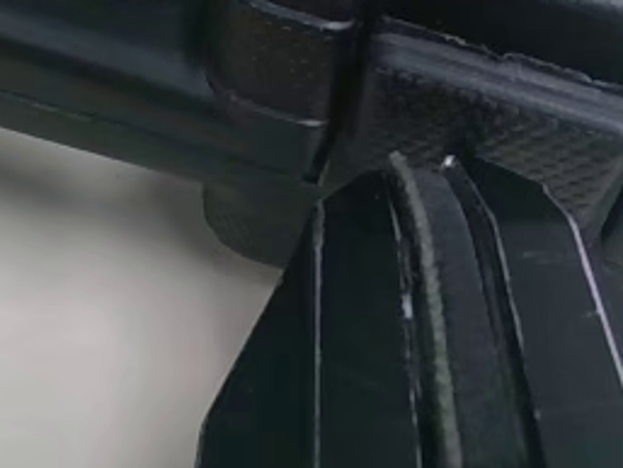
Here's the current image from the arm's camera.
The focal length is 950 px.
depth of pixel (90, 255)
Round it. About 0.14 m.
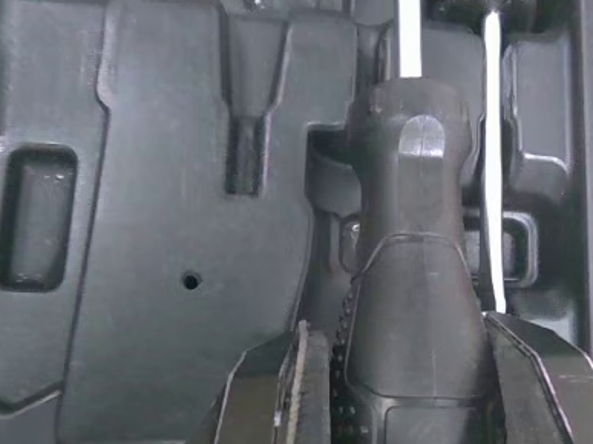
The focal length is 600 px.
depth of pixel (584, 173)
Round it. About 0.13 m.
